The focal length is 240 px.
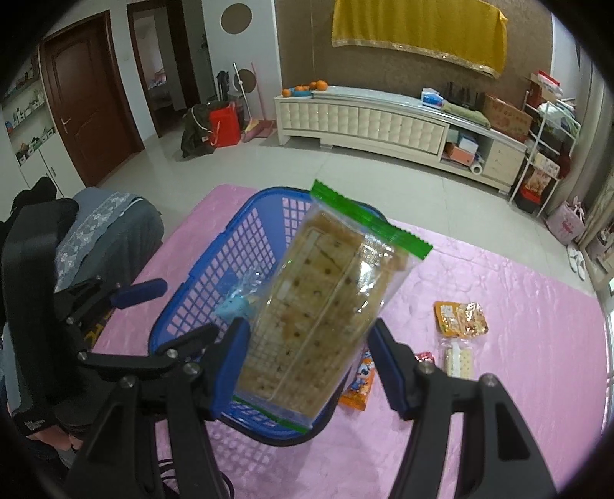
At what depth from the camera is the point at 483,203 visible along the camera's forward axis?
1083mm

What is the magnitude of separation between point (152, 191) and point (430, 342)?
175.1 centimetres

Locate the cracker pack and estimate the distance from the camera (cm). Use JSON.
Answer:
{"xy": [326, 303], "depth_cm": 10.2}

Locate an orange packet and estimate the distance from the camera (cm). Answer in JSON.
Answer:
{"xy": [361, 388], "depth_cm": 23.0}

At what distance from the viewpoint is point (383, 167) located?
1275mm

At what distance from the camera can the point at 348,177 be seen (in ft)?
4.018

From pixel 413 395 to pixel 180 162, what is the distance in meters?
1.976

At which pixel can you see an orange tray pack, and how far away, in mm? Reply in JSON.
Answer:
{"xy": [461, 319], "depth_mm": 285}

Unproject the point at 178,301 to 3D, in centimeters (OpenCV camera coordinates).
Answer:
(-12.7, 4.0, 20.4)

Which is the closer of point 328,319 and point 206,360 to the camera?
point 206,360

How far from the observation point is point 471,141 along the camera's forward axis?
101.2 cm

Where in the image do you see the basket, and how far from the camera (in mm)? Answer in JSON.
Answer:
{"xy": [215, 269], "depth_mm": 250}

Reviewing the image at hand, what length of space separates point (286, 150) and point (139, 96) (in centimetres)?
192.3

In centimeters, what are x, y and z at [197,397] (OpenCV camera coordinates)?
(-3.6, 4.4, 6.1)

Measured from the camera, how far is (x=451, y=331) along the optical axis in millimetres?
275

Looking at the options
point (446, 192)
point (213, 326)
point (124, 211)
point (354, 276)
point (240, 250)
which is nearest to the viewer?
point (354, 276)

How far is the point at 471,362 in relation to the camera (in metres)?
0.240

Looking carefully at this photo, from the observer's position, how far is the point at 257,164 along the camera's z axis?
1377mm

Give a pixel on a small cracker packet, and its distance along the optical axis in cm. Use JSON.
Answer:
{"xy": [459, 359], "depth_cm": 24.4}

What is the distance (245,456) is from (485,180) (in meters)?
1.707

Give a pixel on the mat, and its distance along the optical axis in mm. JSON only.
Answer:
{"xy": [499, 288], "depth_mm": 309}

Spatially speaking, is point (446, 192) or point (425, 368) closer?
point (425, 368)

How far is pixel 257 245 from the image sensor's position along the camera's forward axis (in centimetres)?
31.6
